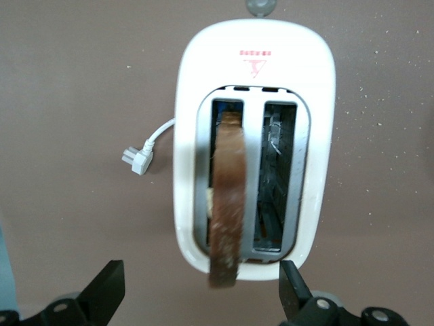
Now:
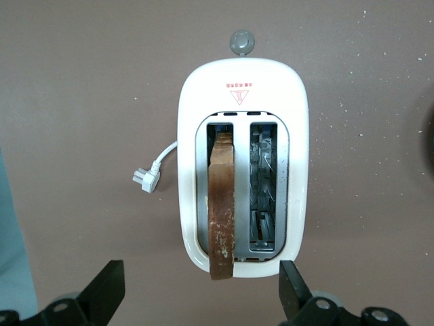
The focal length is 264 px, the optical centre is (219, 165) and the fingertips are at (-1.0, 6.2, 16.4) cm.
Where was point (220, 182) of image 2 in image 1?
[229, 174]
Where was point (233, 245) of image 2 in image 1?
[239, 253]
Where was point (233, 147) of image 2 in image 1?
[243, 130]
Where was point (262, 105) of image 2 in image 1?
[280, 80]
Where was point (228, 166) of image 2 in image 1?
[238, 153]
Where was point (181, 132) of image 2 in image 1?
[180, 108]
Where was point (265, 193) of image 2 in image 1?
[269, 183]
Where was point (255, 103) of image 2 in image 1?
[272, 77]
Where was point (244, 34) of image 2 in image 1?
out of view
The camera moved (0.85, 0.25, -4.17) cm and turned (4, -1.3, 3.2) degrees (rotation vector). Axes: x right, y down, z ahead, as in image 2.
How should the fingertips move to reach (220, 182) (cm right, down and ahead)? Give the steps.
Same point in image 1: (229, 174)
Lens distortion: small
Corrected for the turn = (229, 174) rotated by (-4, 1.3, -3.2) degrees = (236, 192)
Disparity in x = 236 - 220 = 16 px
Pixels from centre = 236 - 219 = 17 px
Depth = (focal length · move right - pixels from centre · move ahead) / disparity = (264 · 0.85 - 17 · (-4.17)) / 16 = (224.4 - (-70.89)) / 16 = 295.29 / 16 = 18.5 cm
Right of the camera = (x - centre x) · depth / focal length = (220 - 219) · 18.5 / 264 = 0.1 cm
Down from the camera = (y - centre y) · depth / focal length = (182 - 165) · 18.5 / 264 = 1.2 cm
From the fingertips = (right, down, depth) - fingertips = (0.1, 1.2, 18.5) - (-1.0, 6.2, 16.4) = (1.1, -5.0, 2.1) cm
Would the fingertips close on that exact spot? no
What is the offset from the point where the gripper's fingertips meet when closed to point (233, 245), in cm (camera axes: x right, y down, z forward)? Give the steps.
Same point in image 1: (239, 253)
Lens distortion: small
Corrected for the turn = (239, 253) rotated by (-4, 1.3, -3.2) degrees = (251, 273)
Disparity in y = 273 - 245 = 28 px
Pixels from centre = 273 - 165 = 108 px
Depth = (focal length · move down - pixels from centre · move ahead) / disparity = (264 · 0.25 - 108 · (-4.17)) / 28 = (66 - (-450.36)) / 28 = 516.36 / 28 = 18.4 cm
Right of the camera = (x - centre x) · depth / focal length = (233 - 219) · 18.4 / 264 = 1.0 cm
Down from the camera = (y - centre y) · depth / focal length = (245 - 165) · 18.4 / 264 = 5.6 cm
From the fingertips = (right, down, depth) - fingertips = (1.0, 5.6, 18.4) - (-1.0, 6.2, 16.4) = (2.0, -0.6, 2.0) cm
Would the fingertips close on that exact spot? no
